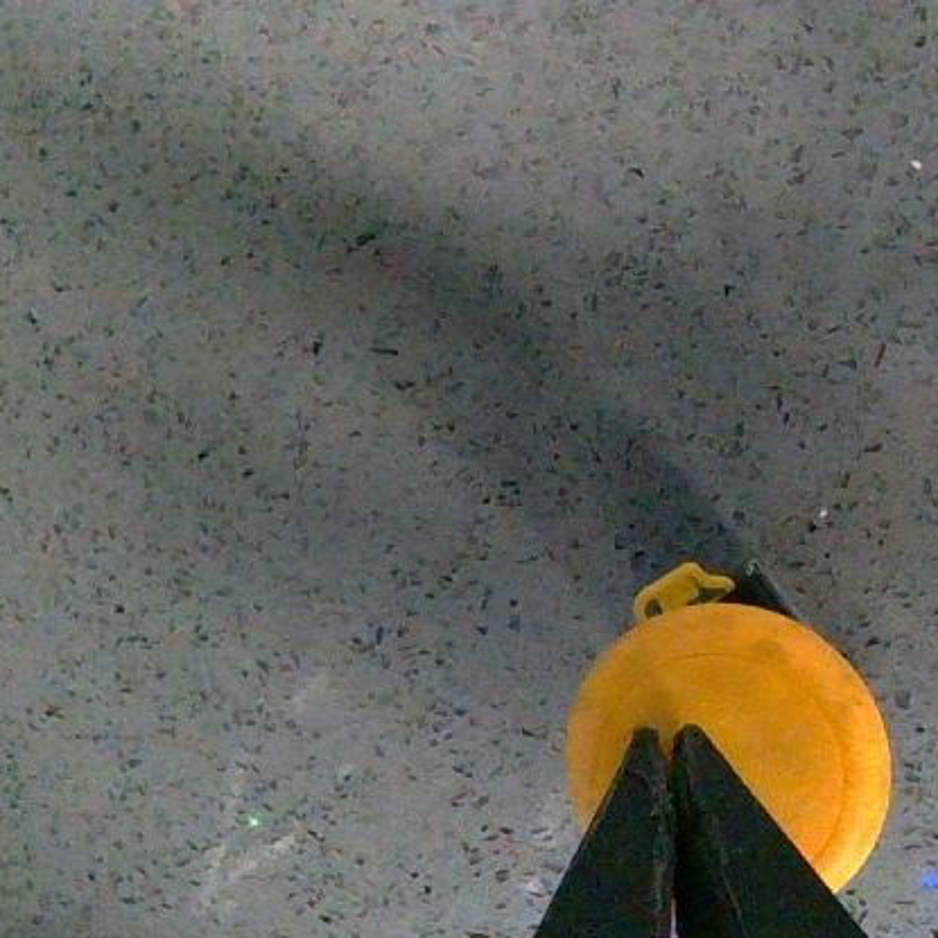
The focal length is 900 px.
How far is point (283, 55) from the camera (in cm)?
18.3
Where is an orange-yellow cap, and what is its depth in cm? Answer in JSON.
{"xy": [767, 713], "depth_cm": 9.6}
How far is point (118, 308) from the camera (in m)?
0.192
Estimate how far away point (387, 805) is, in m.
0.185
